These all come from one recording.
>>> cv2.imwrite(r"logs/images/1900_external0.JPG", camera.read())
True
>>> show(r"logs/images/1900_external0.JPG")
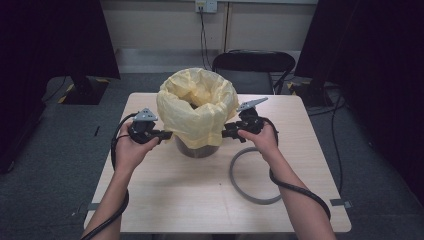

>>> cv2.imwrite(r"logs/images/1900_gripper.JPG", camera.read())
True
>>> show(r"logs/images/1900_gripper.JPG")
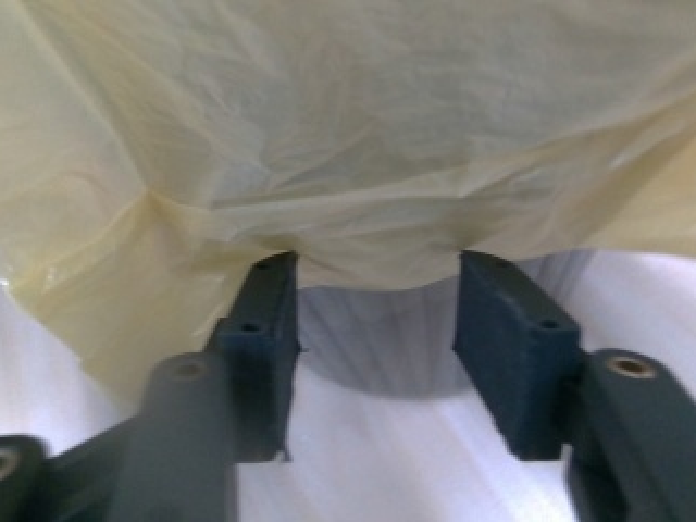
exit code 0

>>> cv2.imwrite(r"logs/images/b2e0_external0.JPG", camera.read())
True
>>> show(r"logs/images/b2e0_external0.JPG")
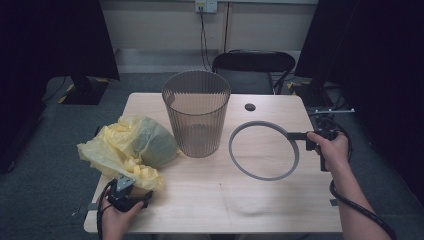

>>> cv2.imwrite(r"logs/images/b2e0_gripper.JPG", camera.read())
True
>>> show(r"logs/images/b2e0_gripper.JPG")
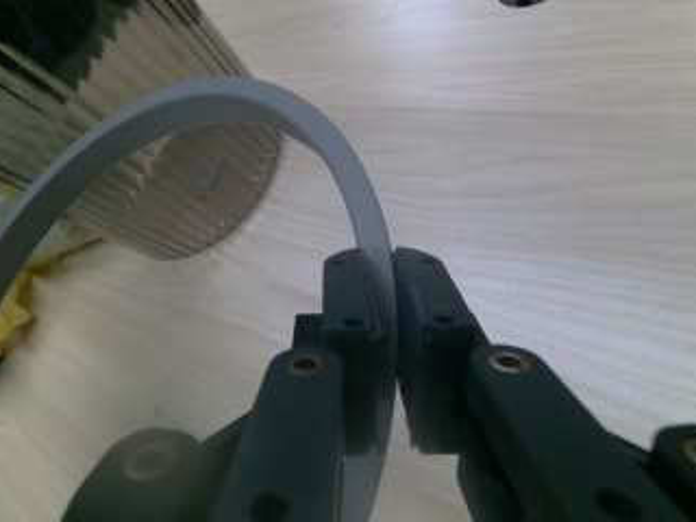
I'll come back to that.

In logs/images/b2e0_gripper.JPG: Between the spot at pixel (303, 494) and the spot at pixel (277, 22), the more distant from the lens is the spot at pixel (277, 22).
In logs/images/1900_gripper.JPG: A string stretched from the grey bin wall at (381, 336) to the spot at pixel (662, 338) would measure 5 inches.
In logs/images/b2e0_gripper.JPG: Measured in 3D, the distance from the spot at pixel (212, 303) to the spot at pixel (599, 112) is 11 inches.
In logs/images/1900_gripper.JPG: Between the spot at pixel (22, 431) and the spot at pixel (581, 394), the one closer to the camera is the spot at pixel (581, 394).
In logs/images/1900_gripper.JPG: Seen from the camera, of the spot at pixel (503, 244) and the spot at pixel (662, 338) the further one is the spot at pixel (662, 338).
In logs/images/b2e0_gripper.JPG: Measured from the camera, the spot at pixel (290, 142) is 15 inches away.
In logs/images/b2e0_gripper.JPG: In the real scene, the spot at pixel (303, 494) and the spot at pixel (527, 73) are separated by 12 inches, point to point.
